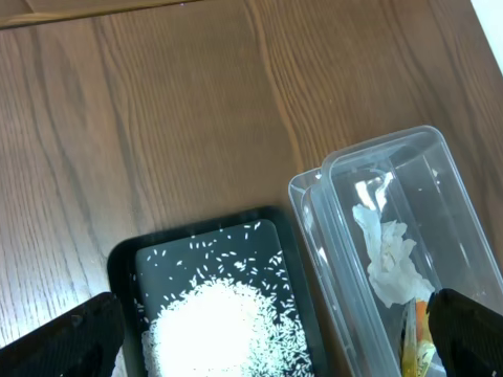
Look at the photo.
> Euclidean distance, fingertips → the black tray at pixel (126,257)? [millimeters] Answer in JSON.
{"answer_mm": 313}
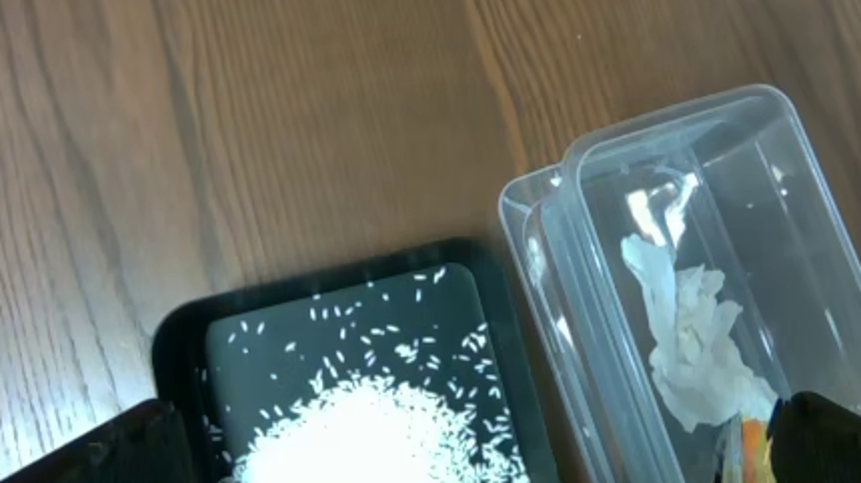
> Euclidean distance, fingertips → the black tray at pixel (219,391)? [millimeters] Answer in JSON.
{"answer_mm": 306}
